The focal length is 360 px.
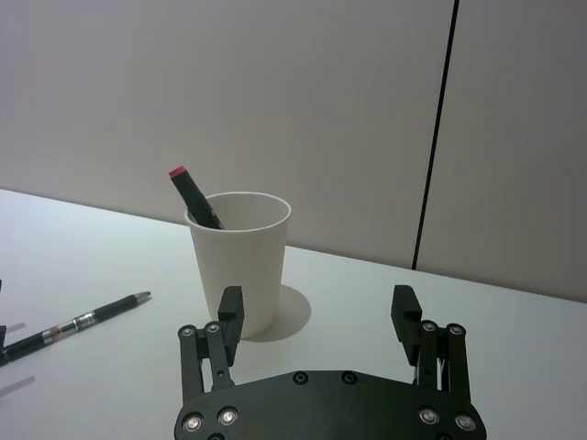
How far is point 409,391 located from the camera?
10.8 centimetres

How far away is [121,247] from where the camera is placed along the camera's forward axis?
478 mm

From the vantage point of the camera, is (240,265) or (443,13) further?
(443,13)

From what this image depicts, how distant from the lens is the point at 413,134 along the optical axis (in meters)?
0.384

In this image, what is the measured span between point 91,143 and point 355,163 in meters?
0.419

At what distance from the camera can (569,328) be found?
13.77 inches

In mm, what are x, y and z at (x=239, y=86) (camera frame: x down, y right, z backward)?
(-162, -67, -436)

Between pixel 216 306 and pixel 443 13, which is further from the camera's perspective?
pixel 443 13

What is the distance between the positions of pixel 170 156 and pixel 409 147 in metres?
0.328

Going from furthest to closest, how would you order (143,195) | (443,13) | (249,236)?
(143,195)
(443,13)
(249,236)

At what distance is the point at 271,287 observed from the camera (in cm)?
31.1

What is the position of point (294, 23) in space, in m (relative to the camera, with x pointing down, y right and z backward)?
(-0.211, 0.000, -0.384)

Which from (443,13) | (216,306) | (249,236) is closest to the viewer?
(249,236)

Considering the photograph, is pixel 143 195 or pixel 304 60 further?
pixel 143 195

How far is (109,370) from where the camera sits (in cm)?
28.6

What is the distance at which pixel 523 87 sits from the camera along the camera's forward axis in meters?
0.331

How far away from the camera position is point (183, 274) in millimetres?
422

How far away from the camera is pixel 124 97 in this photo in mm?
504

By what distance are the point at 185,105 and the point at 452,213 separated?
1.175ft

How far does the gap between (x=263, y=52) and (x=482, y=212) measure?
0.989 ft

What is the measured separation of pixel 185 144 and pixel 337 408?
1.495ft

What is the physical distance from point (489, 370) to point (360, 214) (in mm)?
213

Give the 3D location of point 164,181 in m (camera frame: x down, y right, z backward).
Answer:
(-0.059, -0.196, -0.539)
